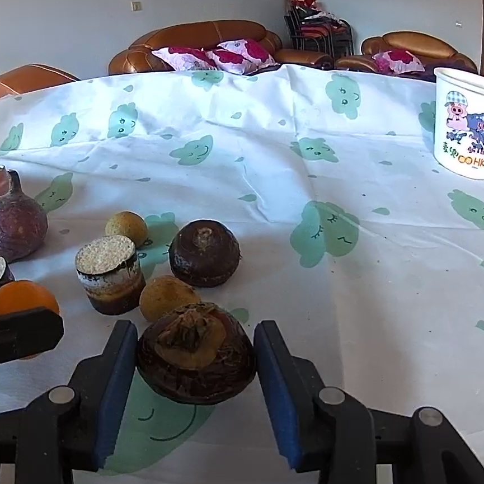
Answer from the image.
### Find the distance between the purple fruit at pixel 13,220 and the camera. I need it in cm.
About 20.9 centimeters.

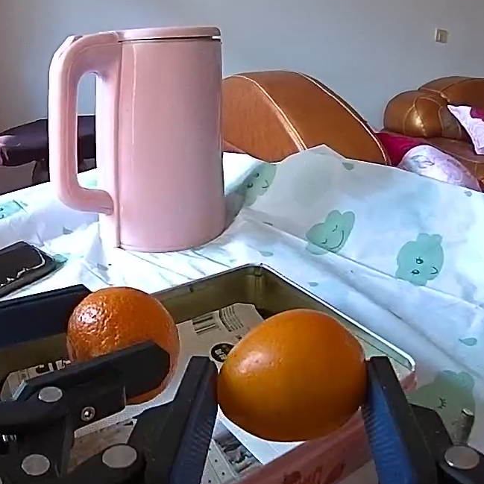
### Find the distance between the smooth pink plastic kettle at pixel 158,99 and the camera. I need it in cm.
About 38.4 centimeters.

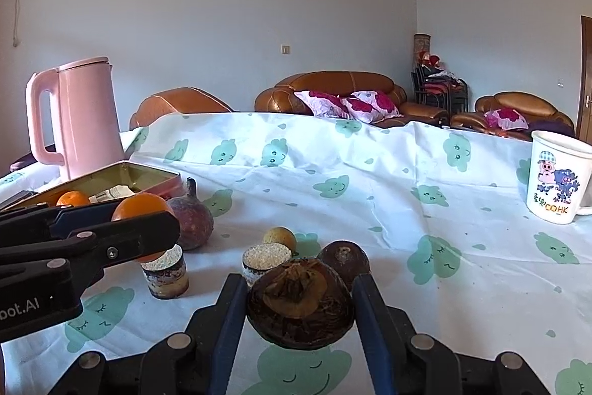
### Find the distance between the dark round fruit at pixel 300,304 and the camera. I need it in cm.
About 10.6 centimeters.

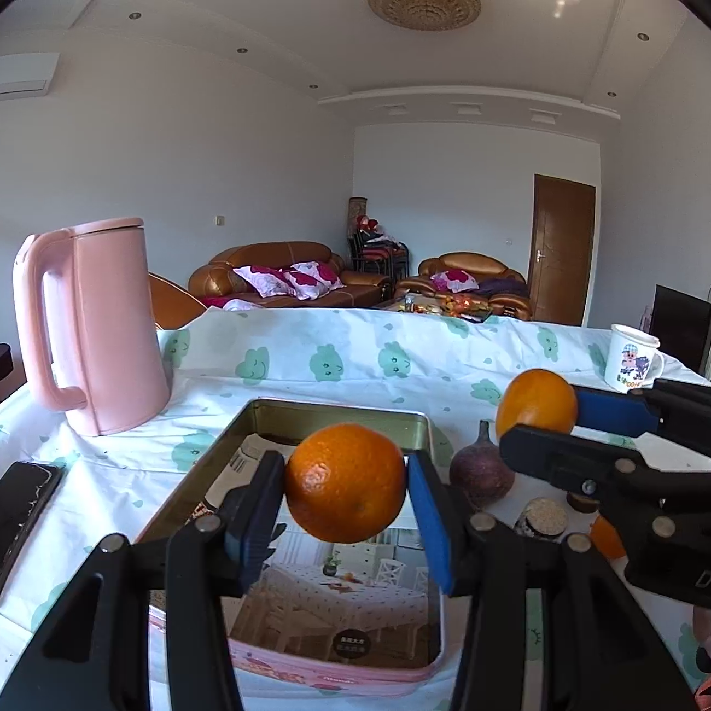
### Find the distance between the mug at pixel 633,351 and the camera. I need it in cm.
About 38.0 centimeters.

